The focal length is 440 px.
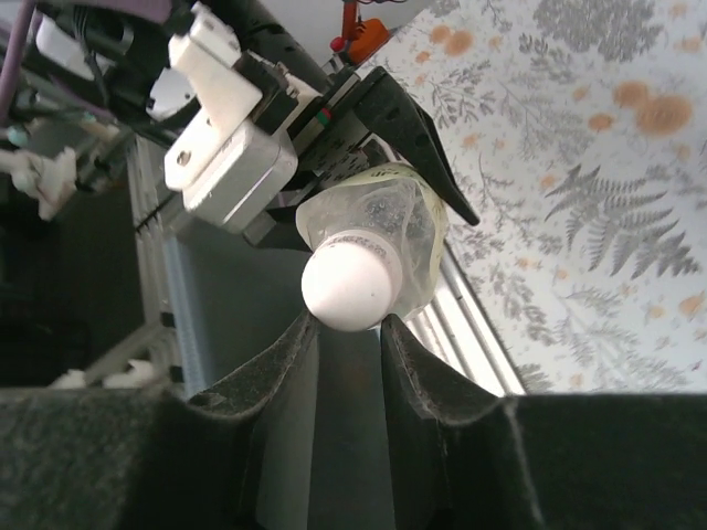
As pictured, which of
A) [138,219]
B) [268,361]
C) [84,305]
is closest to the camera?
[268,361]

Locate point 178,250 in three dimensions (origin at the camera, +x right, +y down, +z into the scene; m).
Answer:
(-0.354, -0.026, 0.864)

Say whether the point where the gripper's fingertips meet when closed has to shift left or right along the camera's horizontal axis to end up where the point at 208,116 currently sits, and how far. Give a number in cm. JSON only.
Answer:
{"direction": "left", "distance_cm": 5.3}

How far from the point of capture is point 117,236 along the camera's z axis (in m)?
2.785

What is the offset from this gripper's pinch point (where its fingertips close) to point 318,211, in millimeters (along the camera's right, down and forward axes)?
(-13, -40, 26)

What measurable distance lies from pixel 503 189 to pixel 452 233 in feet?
0.258

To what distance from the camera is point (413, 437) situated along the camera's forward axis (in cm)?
6.6

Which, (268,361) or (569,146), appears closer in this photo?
(268,361)

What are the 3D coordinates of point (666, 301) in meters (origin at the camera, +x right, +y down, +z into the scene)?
(0.287, 0.036, 0.397)

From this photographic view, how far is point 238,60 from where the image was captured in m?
0.141

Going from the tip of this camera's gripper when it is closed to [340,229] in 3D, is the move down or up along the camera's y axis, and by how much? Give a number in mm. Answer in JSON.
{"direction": "up", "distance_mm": 32}

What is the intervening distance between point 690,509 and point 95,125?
4.671 ft

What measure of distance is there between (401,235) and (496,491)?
0.129 meters

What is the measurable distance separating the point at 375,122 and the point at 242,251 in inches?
23.54

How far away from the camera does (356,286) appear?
0.133 metres

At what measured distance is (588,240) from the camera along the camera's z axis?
44.7 centimetres

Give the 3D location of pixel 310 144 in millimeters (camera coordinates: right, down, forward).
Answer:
(-21, -56, 205)

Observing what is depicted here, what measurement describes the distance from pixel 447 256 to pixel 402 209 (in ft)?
1.227

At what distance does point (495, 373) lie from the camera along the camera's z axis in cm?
46.7

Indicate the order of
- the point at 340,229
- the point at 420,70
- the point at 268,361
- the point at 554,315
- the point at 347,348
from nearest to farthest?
the point at 268,361
the point at 340,229
the point at 554,315
the point at 347,348
the point at 420,70

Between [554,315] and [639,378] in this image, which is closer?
[639,378]

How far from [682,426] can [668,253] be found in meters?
0.460

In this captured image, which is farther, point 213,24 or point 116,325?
point 116,325

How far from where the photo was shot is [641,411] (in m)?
0.034

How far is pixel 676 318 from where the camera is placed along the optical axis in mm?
390

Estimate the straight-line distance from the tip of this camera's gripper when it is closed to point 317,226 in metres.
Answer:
0.043

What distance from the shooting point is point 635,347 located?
401 mm
